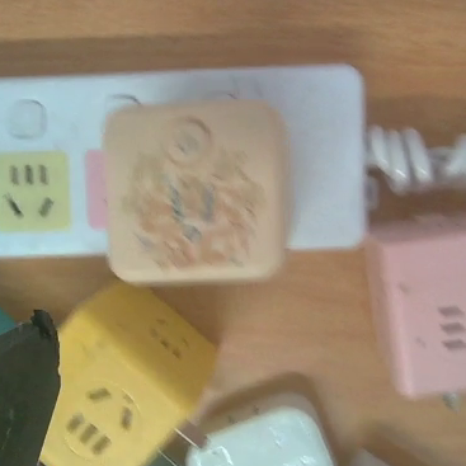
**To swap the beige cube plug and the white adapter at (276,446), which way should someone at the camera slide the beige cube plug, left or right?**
right

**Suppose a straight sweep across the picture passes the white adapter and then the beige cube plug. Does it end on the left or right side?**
left

